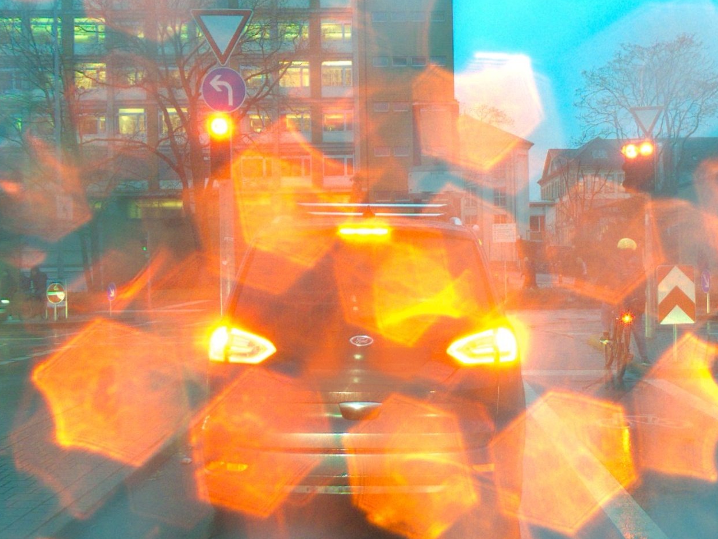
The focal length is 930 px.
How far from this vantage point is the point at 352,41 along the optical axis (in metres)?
12.7

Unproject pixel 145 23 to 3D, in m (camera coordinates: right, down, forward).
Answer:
(-2.81, -3.08, 12.44)

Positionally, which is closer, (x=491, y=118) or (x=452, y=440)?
(x=452, y=440)

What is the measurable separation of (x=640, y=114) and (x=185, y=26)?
24.6 feet

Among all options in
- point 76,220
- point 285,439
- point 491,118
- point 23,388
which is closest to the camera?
point 285,439

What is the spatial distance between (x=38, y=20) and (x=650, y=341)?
29.1 ft

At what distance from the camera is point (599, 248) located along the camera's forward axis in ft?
40.8

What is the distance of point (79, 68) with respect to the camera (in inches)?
486

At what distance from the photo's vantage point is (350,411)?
4643 mm

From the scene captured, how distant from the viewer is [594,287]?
12379 mm

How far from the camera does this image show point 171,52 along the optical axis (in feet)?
41.1

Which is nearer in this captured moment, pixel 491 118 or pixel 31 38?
pixel 31 38

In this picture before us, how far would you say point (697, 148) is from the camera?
15.0 meters

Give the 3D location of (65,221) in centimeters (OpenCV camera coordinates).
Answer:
(-949, -148, 3102)

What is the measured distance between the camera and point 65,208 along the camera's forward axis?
3080cm

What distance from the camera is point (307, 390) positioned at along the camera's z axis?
15.2 feet

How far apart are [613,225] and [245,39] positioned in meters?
5.52

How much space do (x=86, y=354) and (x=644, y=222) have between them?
2122 centimetres

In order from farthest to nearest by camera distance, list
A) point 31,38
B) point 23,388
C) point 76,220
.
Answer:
point 76,220
point 23,388
point 31,38

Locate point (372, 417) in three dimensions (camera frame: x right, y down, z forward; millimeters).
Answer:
(67, 704, 4648)

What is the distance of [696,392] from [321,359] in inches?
269

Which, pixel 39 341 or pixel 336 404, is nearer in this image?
pixel 336 404

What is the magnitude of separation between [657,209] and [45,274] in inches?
852
